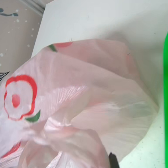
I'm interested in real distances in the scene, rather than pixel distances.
the spot at <100, 27> ↔ the spot at <15, 99> distance: 29.7cm
larger camera distance the spot at <15, 99> or the spot at <1, 71>: the spot at <1, 71>
the spot at <20, 55> camera range: 70.9cm
more distant: the spot at <113, 162> or the spot at <146, 142>: the spot at <146, 142>
the spot at <9, 139> z-depth: 27.4cm
viewer distance to the spot at <100, 27>: 43.0cm
